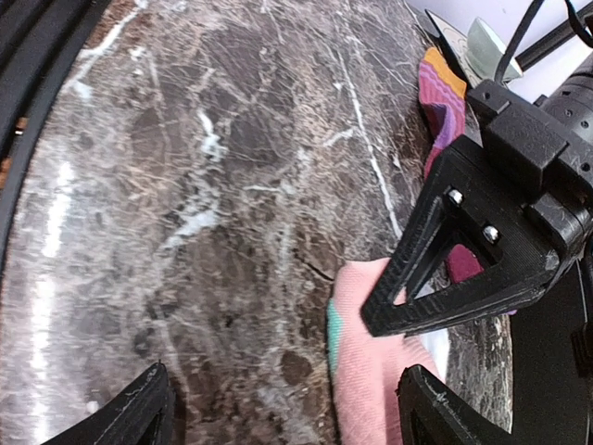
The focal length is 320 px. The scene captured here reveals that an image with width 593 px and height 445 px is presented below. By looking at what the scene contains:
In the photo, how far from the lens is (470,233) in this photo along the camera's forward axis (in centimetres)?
12.5

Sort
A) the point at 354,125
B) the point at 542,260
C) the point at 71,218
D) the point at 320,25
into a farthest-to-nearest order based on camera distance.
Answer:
the point at 320,25
the point at 354,125
the point at 71,218
the point at 542,260

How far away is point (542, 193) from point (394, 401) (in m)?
0.099

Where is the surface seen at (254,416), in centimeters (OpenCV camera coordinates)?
(-1.4, 8.3, 11.8)

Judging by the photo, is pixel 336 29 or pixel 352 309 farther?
pixel 336 29

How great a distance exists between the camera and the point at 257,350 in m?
0.130

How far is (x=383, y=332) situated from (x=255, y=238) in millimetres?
71

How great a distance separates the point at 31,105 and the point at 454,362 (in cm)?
29.4

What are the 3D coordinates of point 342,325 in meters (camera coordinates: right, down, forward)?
(0.024, 0.045, 0.134)

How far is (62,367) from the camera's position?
9.0 centimetres

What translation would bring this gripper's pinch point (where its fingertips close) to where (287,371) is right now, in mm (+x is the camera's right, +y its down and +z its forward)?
(0, 15, 39)

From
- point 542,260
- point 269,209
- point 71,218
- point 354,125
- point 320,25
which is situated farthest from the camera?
point 320,25

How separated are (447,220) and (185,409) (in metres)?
0.137

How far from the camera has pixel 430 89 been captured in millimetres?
287

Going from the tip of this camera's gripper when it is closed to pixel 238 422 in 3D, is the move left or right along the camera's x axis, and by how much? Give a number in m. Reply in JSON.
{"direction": "left", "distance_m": 0.021}

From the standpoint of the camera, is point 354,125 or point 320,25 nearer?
point 354,125

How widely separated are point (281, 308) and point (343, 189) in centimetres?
8.1

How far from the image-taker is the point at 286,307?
14.3 cm

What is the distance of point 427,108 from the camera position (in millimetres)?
251

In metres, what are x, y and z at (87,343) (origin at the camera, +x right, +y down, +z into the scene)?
(-0.076, 0.046, 0.099)

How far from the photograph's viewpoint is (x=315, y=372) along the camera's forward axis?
138 millimetres

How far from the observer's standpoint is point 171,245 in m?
0.128

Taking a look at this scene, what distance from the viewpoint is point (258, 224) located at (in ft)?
0.495

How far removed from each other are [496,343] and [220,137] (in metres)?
0.263

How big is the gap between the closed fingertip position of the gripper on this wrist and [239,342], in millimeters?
40

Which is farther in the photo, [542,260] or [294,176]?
[294,176]

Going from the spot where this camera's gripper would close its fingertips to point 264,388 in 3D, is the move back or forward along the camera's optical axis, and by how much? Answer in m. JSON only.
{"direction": "forward", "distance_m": 0.031}
